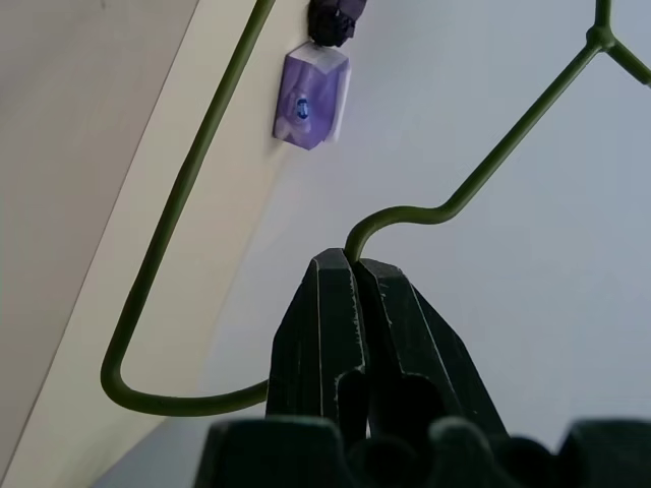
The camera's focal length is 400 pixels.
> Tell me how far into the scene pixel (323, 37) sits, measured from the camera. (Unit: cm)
53.4 centimetres
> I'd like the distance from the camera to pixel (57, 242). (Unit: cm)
24.4 centimetres
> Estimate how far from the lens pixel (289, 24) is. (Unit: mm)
471 millimetres
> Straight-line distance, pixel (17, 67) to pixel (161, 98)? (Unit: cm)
11.2 centimetres
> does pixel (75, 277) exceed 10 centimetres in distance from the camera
yes
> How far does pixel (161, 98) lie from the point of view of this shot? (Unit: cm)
28.6 centimetres
